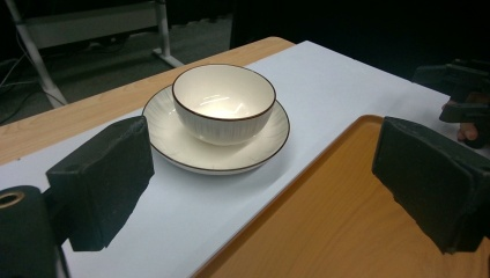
### From this photo, how wide is the bowl?
Around 4.4in across.

### Depth to the bowl, please.
Its depth is about 13.6in.

